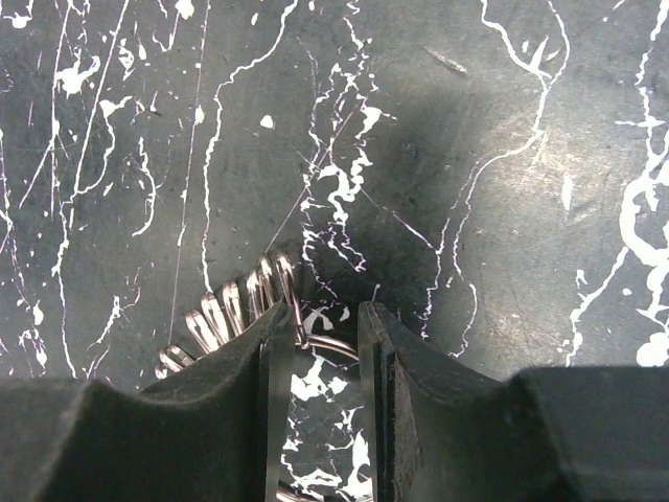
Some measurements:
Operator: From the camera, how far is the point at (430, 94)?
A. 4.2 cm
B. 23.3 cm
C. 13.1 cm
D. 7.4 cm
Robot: C
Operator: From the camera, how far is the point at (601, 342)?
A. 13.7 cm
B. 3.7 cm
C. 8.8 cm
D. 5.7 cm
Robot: A
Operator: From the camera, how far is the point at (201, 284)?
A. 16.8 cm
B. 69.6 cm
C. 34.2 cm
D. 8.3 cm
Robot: A
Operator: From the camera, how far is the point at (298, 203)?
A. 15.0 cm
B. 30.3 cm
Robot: A
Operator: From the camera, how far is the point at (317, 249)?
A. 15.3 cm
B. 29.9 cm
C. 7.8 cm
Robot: A
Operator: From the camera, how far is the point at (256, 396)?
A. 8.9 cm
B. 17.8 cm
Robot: A
